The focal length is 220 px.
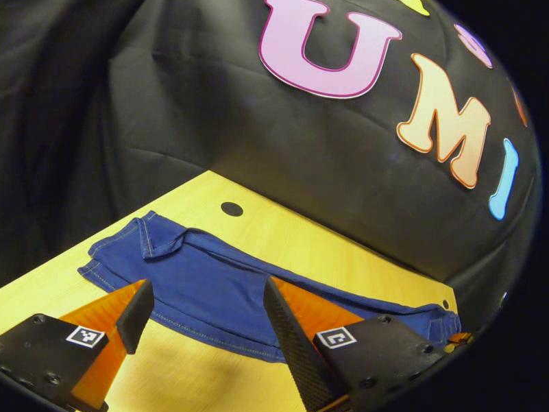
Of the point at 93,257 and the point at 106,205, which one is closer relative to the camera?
the point at 93,257

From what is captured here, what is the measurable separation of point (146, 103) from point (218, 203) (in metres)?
0.381

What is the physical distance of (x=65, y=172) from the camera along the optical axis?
1.307ft

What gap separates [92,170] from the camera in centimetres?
49.6

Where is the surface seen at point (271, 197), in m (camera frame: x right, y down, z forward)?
(-0.009, -0.027, 0.588)

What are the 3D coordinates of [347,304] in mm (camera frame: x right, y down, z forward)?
(146, 200, 352)

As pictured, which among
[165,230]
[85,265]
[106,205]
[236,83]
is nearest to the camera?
[85,265]

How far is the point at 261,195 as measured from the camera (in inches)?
23.77

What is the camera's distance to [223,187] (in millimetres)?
568

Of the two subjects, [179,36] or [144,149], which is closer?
[179,36]

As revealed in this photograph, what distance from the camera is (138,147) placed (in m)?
0.533

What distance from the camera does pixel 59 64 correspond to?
0.212 meters

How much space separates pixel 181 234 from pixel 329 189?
0.356 meters

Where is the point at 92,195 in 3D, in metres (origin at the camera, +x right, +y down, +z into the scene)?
(-0.585, -0.034, 0.531)

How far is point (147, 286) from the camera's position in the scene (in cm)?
11.8

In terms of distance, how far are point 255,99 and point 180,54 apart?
0.249 m

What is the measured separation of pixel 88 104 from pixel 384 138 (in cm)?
76.3

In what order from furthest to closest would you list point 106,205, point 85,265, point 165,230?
1. point 106,205
2. point 165,230
3. point 85,265

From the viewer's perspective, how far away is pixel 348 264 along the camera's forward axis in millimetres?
505

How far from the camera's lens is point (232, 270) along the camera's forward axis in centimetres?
32.7

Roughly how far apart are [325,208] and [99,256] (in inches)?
19.69

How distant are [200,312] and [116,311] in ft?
0.628

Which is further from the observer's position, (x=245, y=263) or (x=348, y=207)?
(x=348, y=207)
